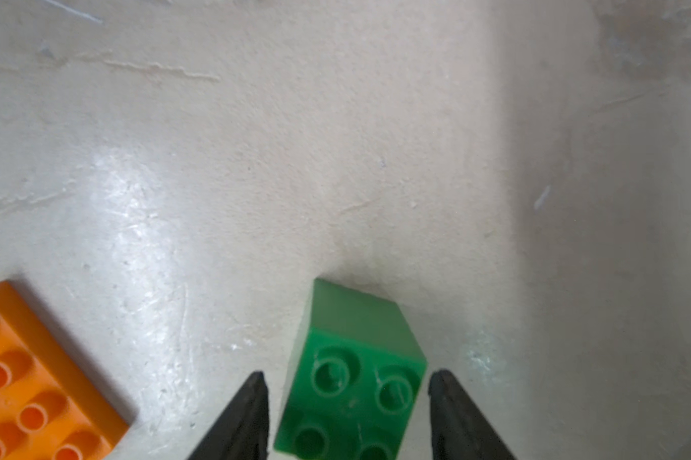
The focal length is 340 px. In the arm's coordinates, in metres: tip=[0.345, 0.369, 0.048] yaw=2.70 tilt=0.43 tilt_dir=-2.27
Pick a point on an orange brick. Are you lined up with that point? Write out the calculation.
Orange brick: at (7, 385)
Going straight down, the gripper lands at: (352, 397)
Offset right in the picture ≈ -0.103 m
Offset up in the picture ≈ -0.002 m
Picture right, in the arm's axes = (cos(yaw), sin(yaw)) = (cos(2.70), sin(2.70)) = (-0.904, 0.427)
Picture up, in the arm's axes = (-sin(yaw), cos(yaw)) = (-0.427, -0.904)
Move = offset right × picture right + offset up × picture up = -0.103 × (-0.904, 0.427) + (-0.002) × (-0.427, -0.904) = (0.094, -0.042) m
New position = tip + move = (0.345, 0.369) + (0.094, -0.042) = (0.439, 0.327) m
Distance to move = √(0.094² + (-0.042)²) = 0.103 m
Lined up (within 0.02 m)? 0.103 ≥ 0.02, so no
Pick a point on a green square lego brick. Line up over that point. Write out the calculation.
Green square lego brick: at (360, 372)
Going straight down, the gripper lands at: (352, 397)
Offset right in the picture ≈ 0.001 m
Offset up in the picture ≈ 0.012 m
Picture right, in the arm's axes = (cos(yaw), sin(yaw)) = (cos(2.70), sin(2.70)) = (-0.904, 0.427)
Picture up, in the arm's axes = (-sin(yaw), cos(yaw)) = (-0.427, -0.904)
Move = offset right × picture right + offset up × picture up = 0.001 × (-0.904, 0.427) + 0.012 × (-0.427, -0.904) = (-0.006, -0.010) m
New position = tip + move = (0.345, 0.369) + (-0.006, -0.010) = (0.339, 0.359) m
Distance to move = √((-0.006)² + (-0.010)²) = 0.012 m
Lined up before the move (within 0.02 m)? 0.012 < 0.02, so yes
